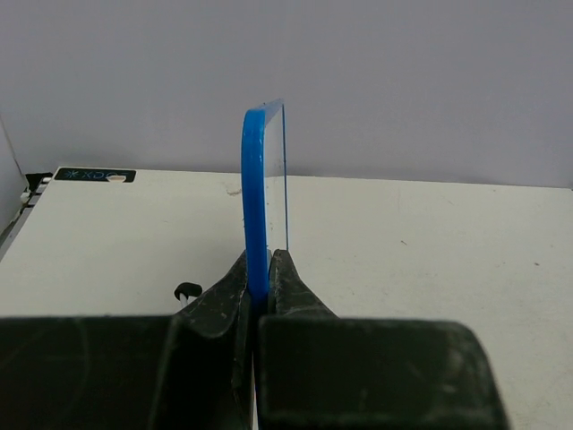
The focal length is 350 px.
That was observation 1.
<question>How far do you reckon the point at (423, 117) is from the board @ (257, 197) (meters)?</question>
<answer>0.579 m</answer>
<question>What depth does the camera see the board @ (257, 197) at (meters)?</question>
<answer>0.092 m</answer>
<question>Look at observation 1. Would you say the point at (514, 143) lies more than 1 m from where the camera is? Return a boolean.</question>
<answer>false</answer>
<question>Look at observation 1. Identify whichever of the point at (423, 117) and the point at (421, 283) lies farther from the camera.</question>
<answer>the point at (423, 117)</answer>
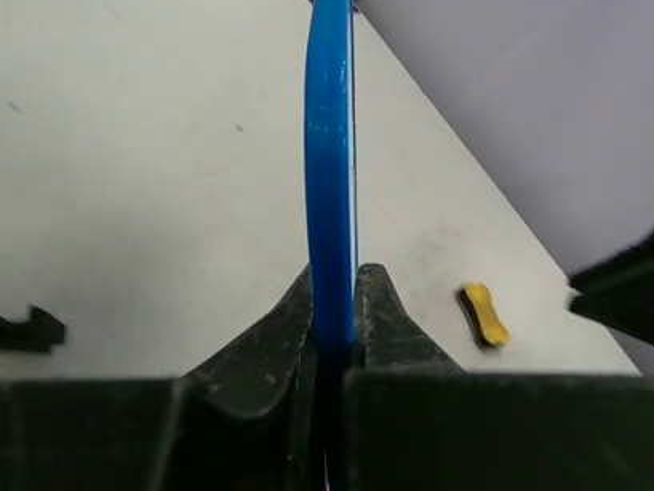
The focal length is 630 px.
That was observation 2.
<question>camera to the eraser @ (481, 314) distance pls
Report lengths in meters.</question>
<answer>0.659 m</answer>
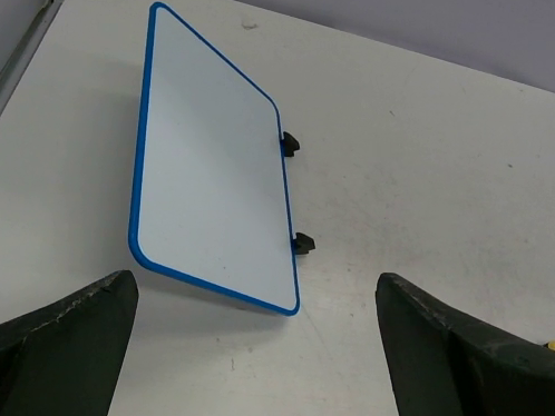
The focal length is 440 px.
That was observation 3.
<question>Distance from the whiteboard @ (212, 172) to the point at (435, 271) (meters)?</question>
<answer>0.313 m</answer>
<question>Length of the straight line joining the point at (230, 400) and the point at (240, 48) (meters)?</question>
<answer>0.505 m</answer>
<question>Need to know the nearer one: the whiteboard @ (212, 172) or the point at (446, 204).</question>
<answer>the whiteboard @ (212, 172)</answer>
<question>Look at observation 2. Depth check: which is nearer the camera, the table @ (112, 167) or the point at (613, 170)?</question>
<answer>the table @ (112, 167)</answer>
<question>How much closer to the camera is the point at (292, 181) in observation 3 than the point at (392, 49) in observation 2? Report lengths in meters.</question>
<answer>0.414 m</answer>
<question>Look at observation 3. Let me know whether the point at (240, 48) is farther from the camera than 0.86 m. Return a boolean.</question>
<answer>false</answer>
